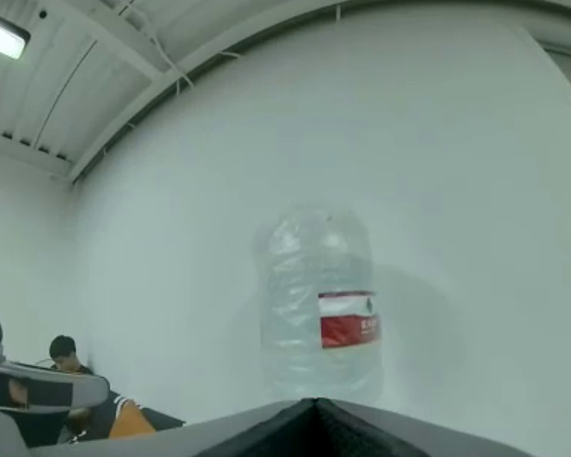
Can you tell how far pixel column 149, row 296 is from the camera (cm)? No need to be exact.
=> about 107 centimeters
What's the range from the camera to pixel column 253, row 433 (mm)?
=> about 59 millimeters
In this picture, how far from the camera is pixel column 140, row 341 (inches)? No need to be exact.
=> about 40 inches
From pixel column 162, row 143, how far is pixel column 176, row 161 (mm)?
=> about 315 millimeters
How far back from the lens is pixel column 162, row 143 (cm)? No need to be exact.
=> about 148 centimeters
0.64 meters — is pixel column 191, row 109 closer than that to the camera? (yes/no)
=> no
